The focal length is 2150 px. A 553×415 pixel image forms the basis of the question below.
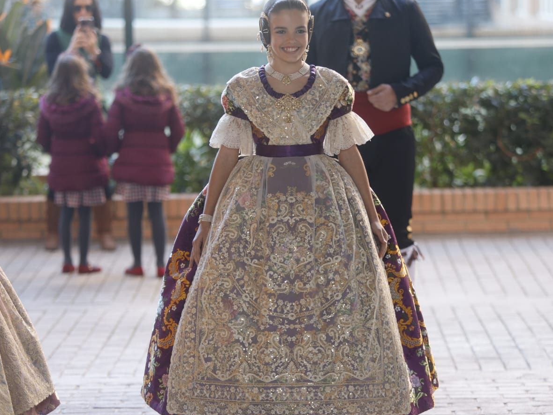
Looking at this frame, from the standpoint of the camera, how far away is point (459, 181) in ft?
53.9

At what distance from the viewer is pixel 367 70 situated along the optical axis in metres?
9.74

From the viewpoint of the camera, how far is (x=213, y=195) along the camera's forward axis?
7.39m

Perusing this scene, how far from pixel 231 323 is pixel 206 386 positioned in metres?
0.22

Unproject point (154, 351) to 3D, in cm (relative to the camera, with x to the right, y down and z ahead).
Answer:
(-42, 50, 744)

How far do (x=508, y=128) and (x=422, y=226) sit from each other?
1000mm

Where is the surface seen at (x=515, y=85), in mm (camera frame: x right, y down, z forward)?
(1778, -906, 16009)

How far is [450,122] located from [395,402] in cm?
902

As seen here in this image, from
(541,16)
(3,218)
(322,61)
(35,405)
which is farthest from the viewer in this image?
(541,16)

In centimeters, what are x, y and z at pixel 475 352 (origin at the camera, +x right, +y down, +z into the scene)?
(95, 69, 1023)

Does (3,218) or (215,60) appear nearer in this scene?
(3,218)

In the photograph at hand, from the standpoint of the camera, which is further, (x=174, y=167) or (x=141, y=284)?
(x=174, y=167)

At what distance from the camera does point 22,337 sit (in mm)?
7215

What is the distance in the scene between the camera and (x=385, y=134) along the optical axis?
31.8 feet

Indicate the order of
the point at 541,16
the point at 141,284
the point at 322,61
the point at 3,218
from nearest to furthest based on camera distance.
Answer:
1. the point at 322,61
2. the point at 141,284
3. the point at 3,218
4. the point at 541,16

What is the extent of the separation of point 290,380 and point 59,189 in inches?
269

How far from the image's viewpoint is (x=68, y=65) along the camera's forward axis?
43.6ft

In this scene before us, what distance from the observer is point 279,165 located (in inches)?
288

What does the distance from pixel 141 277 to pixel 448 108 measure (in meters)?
3.39

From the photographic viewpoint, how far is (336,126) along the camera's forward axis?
24.4 ft

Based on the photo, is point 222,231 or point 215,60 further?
point 215,60

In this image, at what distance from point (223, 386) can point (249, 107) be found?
0.98 m

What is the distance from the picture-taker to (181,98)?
16058 mm
